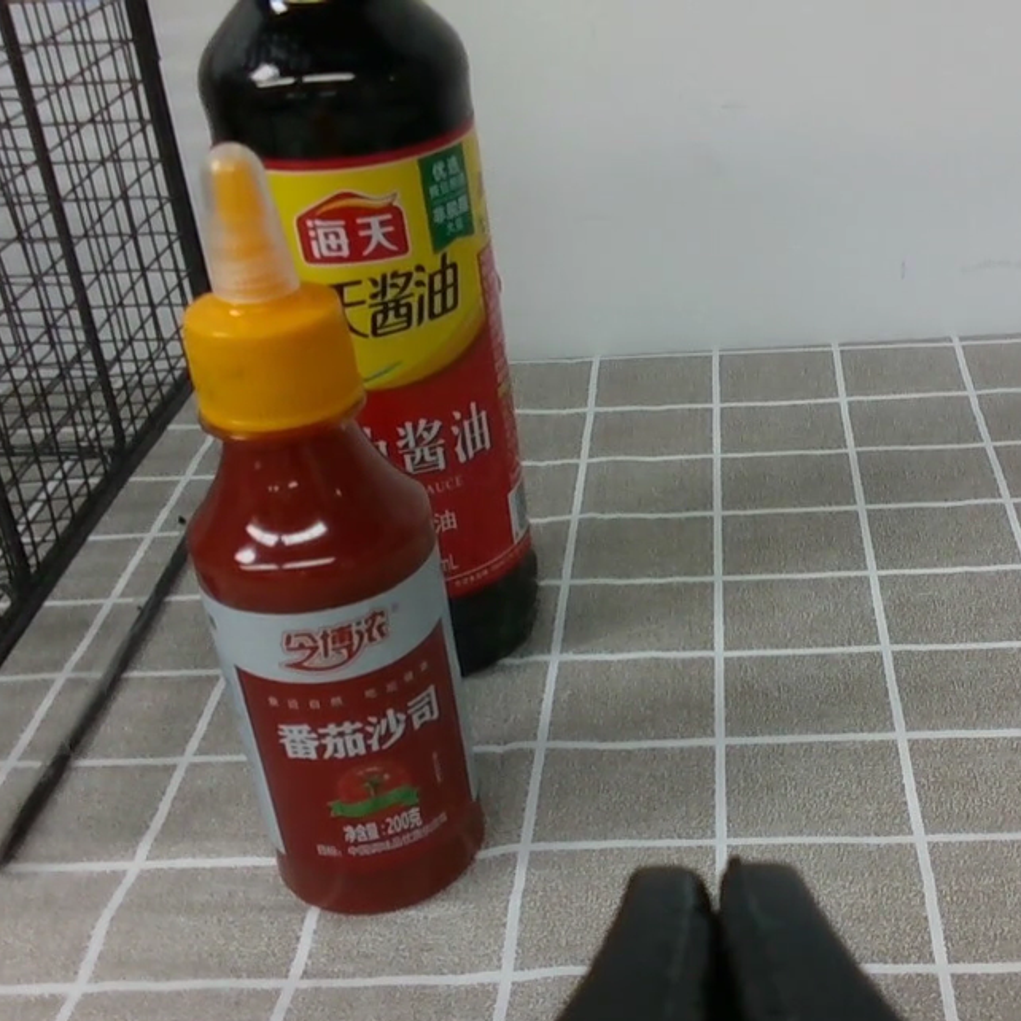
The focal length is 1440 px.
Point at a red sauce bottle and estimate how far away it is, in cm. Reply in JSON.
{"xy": [314, 538], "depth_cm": 28.9}
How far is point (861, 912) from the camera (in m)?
0.34
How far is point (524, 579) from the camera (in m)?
0.43
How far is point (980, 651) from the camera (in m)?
0.42
